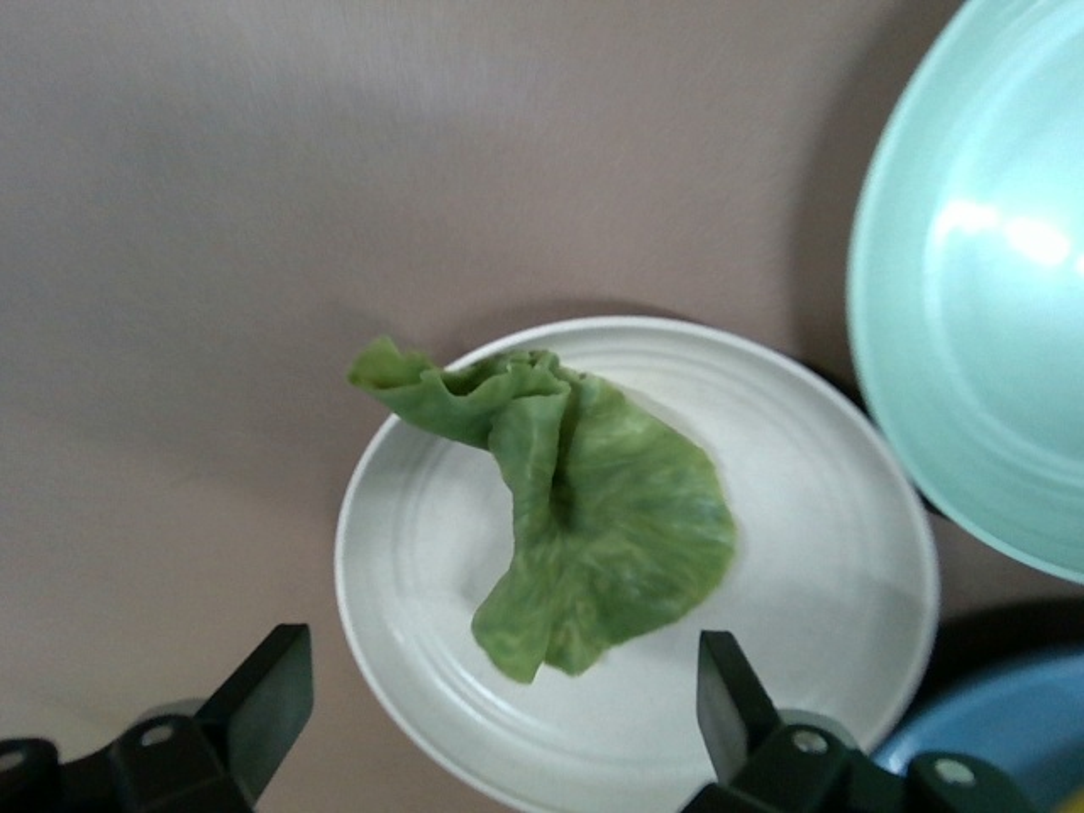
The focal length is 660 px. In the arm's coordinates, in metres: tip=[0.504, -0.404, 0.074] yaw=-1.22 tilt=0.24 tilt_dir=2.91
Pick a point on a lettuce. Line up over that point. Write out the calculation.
Lettuce: pixel (593, 508)
Where the gripper would land: (536, 558)
Offset right in the picture ≈ 0.018 m
Offset up in the picture ≈ 0.014 m
Picture right, in the arm's axes = (cos(yaw), sin(yaw)) = (cos(-1.22), sin(-1.22)) = (0.344, -0.939)
Picture up, in the arm's axes = (-sin(yaw), cos(yaw)) = (0.939, 0.344)
Move = offset right × picture right + offset up × picture up = 0.018 × (0.344, -0.939) + 0.014 × (0.939, 0.344) = (0.019, -0.012) m
Target = tip + move = (0.504, -0.404) + (0.019, -0.012) = (0.523, -0.416) m
Distance to move = √(0.019² + (-0.012)²) = 0.022 m
Lined up before the move (within 0.02 m)? 0.022 ≥ 0.02, so no
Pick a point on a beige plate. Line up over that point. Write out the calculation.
Beige plate: pixel (815, 559)
Where the gripper would land: (536, 558)
Offset right in the picture ≈ 0.092 m
Offset up in the picture ≈ -0.005 m
Picture right, in the arm's axes = (cos(yaw), sin(yaw)) = (cos(-1.22), sin(-1.22)) = (0.344, -0.939)
Picture up, in the arm's axes = (-sin(yaw), cos(yaw)) = (0.939, 0.344)
Move = offset right × picture right + offset up × picture up = 0.092 × (0.344, -0.939) + (-0.005) × (0.939, 0.344) = (0.027, -0.088) m
Target = tip + move = (0.504, -0.404) + (0.027, -0.088) = (0.531, -0.492) m
Distance to move = √(0.027² + (-0.088)²) = 0.092 m
Lined up before the move (within 0.02 m)? 0.092 ≥ 0.02, so no
